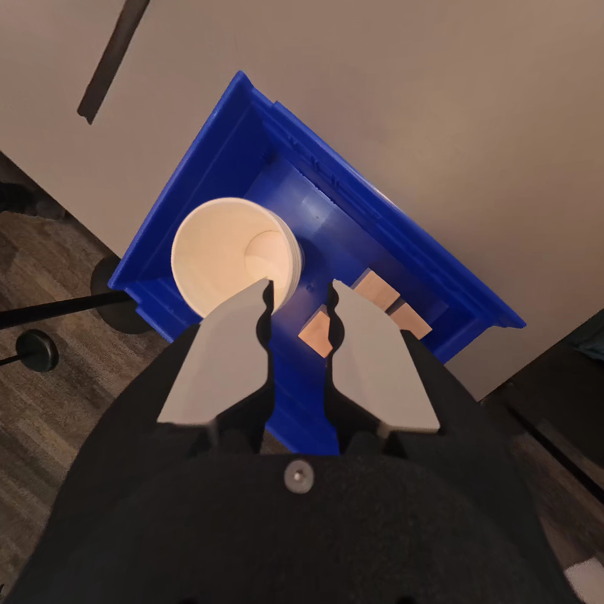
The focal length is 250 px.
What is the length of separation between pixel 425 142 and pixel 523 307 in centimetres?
20.4

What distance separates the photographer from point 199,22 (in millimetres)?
273

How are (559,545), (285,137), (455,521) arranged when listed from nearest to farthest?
(455,521), (285,137), (559,545)

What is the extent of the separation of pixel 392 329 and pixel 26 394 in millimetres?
2203

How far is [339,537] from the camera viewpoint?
4.2 cm

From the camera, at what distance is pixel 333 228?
0.946 ft

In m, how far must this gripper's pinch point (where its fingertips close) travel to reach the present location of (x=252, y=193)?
0.201

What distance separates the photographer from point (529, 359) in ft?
0.927

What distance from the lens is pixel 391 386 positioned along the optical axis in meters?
0.072

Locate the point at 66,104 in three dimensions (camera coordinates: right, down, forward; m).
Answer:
(-0.293, -0.246, 0.315)

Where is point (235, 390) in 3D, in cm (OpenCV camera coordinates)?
(-1.8, 2.4, 6.9)

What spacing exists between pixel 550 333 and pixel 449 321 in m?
0.115

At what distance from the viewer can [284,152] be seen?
265mm

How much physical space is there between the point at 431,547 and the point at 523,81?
1.199 feet

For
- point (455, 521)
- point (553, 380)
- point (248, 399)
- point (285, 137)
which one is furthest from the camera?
point (553, 380)

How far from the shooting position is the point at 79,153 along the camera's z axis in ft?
1.066

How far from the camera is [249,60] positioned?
10.70 inches

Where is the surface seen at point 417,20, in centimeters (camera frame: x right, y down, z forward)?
(11.0, -26.8, 24.1)

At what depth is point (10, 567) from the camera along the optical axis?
72.67 inches

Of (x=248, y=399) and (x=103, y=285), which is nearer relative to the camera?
(x=248, y=399)

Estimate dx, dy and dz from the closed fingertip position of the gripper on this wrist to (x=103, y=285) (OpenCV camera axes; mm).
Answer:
(-899, -66, 1004)

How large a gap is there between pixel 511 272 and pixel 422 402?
283mm

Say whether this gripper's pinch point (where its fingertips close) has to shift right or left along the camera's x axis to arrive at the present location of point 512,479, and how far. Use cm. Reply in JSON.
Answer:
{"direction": "right", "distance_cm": 4.5}

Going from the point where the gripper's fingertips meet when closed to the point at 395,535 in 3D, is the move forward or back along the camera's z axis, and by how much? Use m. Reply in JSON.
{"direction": "back", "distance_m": 0.101}

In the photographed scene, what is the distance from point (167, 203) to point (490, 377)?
1.256 ft

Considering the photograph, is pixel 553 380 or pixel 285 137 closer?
pixel 285 137
